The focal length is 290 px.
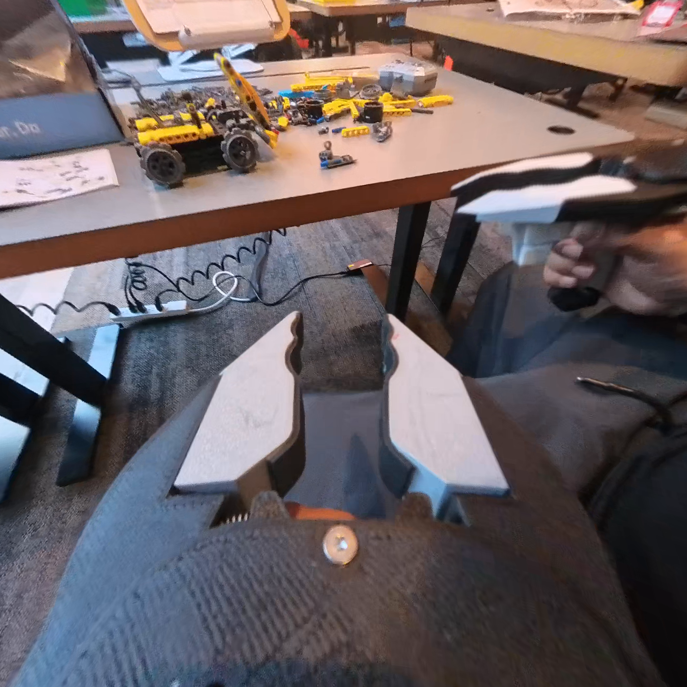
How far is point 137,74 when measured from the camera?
2.228 ft

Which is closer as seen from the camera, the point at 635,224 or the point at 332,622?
the point at 332,622

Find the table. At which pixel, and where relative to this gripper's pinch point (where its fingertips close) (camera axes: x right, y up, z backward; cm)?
(409, 163), offset (7.8, 19.7, -18.7)

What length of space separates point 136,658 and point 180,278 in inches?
56.19

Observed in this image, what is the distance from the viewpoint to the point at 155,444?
0.071 metres

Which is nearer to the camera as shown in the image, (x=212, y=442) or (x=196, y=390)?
(x=212, y=442)

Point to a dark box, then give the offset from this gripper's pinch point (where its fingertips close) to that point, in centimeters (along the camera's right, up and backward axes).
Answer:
[48, 111], offset (-35.6, 26.5, -19.5)

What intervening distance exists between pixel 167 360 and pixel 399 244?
872 millimetres

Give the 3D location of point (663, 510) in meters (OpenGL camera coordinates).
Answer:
(0.163, -0.085, -0.146)

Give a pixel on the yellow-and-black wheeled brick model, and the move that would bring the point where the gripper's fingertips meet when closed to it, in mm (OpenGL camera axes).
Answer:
(197, 141), offset (-158, 204, -160)

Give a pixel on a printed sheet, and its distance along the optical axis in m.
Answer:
(52,178), 0.324 m

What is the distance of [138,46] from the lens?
145.6 cm

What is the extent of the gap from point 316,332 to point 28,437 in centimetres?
89.2

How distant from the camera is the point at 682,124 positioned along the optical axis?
2.102 m

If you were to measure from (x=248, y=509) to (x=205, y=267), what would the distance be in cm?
146.0

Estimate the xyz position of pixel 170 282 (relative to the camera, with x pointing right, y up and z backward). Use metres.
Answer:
(-0.761, 0.268, -1.266)

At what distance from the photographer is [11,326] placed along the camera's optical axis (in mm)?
659

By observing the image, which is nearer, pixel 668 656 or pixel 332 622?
pixel 332 622

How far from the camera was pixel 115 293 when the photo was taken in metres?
1.222

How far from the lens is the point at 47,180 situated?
321 mm

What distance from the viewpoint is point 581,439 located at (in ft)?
0.625
